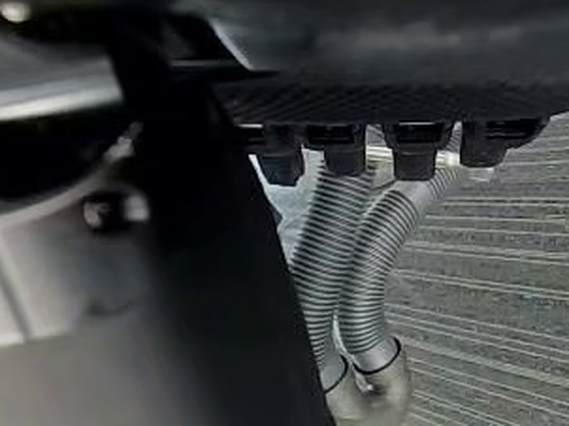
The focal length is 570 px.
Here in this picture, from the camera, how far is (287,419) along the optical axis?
61 mm

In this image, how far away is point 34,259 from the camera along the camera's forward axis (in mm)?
48

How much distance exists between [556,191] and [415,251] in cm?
25.7

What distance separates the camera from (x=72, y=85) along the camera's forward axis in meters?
0.056

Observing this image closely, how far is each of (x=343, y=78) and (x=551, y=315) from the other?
710 mm

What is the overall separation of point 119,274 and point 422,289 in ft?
2.792

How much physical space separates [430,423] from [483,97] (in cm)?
87.2

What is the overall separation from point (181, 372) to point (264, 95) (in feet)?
0.154

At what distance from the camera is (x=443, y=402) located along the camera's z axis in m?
0.837

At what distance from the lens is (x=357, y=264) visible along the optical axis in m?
0.432

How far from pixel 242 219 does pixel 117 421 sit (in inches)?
0.88

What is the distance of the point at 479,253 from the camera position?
0.768 metres

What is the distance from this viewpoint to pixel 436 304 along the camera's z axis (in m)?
0.840

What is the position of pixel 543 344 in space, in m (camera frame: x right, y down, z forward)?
(0.334, 0.171, 0.689)

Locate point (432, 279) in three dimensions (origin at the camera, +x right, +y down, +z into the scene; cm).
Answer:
(22.2, 10.4, 84.6)

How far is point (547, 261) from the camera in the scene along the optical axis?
681 mm

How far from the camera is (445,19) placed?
0.049m

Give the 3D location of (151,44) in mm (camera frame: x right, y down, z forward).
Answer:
(-12, -15, 58)
